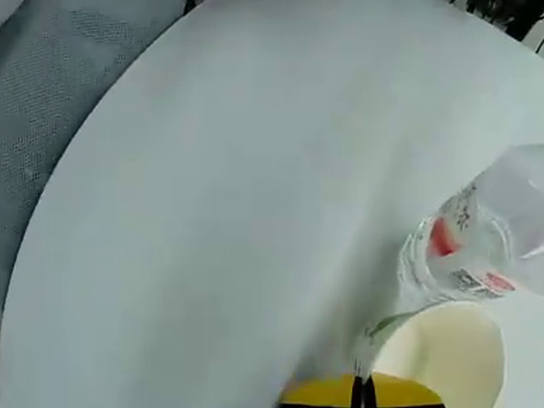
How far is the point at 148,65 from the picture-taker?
0.28 m

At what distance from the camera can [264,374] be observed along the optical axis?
0.17m

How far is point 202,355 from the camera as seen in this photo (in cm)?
17.7

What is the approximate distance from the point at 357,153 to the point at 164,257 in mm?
163

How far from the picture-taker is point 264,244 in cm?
20.0

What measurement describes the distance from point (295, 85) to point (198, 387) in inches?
9.79

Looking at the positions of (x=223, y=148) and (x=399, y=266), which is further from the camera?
(x=223, y=148)

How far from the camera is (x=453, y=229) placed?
0.10 meters

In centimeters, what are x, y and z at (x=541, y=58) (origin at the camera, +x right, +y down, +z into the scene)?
(37.9, -24.9, 27.2)

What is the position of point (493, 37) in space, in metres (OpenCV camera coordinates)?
(0.283, -0.254, 0.284)

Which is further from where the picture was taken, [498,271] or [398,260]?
[398,260]

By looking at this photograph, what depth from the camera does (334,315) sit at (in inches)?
7.01

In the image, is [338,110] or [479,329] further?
[338,110]

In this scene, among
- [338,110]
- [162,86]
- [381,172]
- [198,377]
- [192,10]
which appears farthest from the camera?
[192,10]

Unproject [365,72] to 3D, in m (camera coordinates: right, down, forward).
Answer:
(0.080, -0.127, 0.253)

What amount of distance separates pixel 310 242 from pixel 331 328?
2.32 inches

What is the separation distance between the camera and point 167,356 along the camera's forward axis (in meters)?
0.18

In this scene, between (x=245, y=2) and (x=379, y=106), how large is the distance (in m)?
0.23

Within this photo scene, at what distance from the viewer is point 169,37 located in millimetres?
301

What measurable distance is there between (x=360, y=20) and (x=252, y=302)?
31.3 centimetres

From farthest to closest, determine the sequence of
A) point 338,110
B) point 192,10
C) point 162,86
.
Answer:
point 192,10 > point 162,86 > point 338,110

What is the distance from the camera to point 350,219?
0.659ft

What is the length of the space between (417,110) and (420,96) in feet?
0.06
